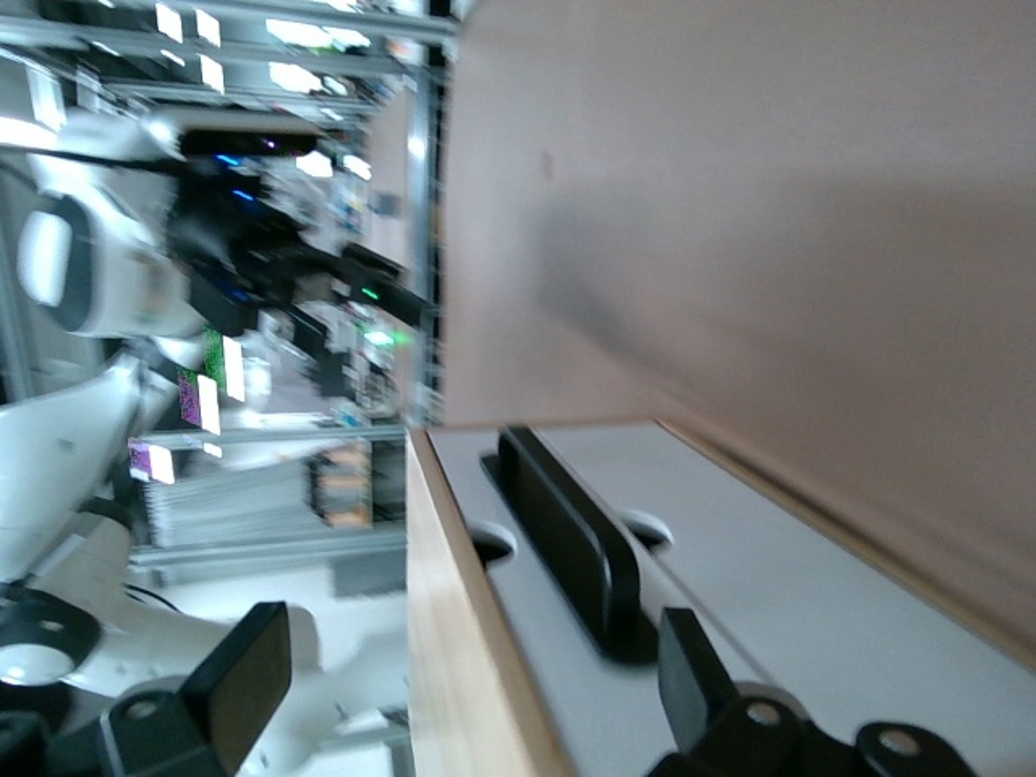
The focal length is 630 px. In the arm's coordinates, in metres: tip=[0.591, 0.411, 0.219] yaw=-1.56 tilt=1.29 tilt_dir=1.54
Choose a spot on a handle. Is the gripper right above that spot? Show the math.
Handle: pixel (572, 539)
Going straight down, the gripper lands: right of the picture
Offset right in the picture ~ -0.088 m
Offset up in the picture ~ -0.011 m
Picture right, in the arm's axes = (cos(yaw), sin(yaw)) = (cos(-1.56), sin(-1.56)) = (0.011, -1.000)
Picture up, in the arm's axes = (-sin(yaw), cos(yaw)) = (1.000, 0.011)
Move = offset right * picture right + offset up * picture up = -0.088 * (0.011, -1.000) + (-0.011) * (1.000, 0.011) = (-0.012, 0.088) m
New position = tip + move = (0.591, 0.411) + (-0.012, 0.088) = (0.579, 0.499) m
Length of the move = sqrt((-0.012)**2 + 0.088**2) = 0.089 m
Lined up (within 0.02 m)? 0.089 >= 0.02, so no
